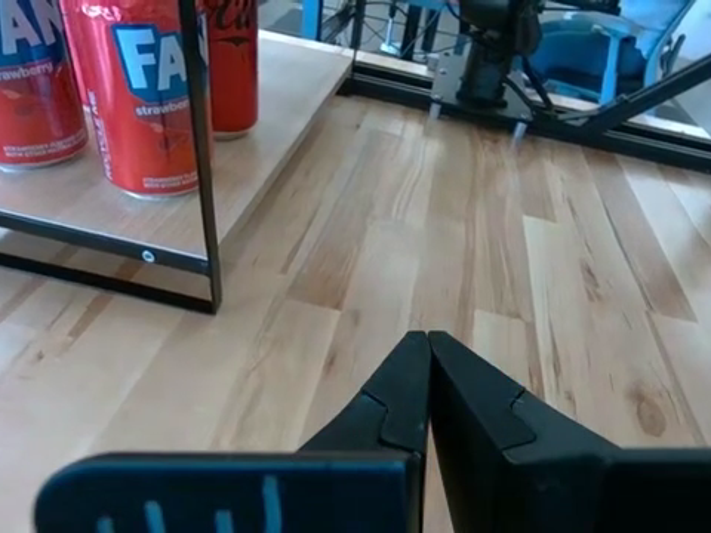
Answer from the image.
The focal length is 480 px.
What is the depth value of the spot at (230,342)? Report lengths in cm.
28.2 centimeters

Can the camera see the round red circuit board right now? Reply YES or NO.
NO

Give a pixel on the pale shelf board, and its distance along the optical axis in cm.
(286,80), 49.4 centimeters

